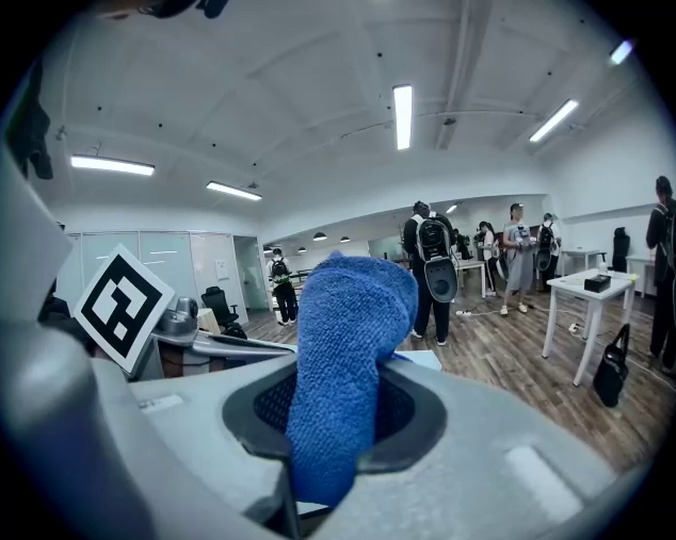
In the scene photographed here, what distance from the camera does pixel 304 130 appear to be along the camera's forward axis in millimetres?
2369

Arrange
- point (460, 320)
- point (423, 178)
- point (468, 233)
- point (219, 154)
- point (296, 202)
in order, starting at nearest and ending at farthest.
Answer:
1. point (460, 320)
2. point (219, 154)
3. point (423, 178)
4. point (296, 202)
5. point (468, 233)

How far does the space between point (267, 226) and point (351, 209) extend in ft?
8.435

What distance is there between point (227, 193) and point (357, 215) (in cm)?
336.0

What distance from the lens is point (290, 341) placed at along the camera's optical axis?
8.271 feet

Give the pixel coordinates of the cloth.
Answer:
(342, 348)

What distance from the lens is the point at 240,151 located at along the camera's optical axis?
8.160 feet

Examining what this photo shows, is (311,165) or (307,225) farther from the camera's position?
(307,225)

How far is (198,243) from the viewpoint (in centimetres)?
286.8

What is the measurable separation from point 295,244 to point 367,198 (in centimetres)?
355.6

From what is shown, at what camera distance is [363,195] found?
3.505 meters

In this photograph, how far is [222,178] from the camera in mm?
2924

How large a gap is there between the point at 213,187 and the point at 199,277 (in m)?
1.862

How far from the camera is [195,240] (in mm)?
2806

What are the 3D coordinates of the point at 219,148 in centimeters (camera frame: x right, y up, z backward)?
(-226.3, 232.4, -222.6)

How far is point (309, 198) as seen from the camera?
12.849 feet

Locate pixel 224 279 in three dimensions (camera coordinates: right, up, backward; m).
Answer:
(-2.690, -0.219, -3.354)

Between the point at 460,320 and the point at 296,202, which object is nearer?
the point at 460,320
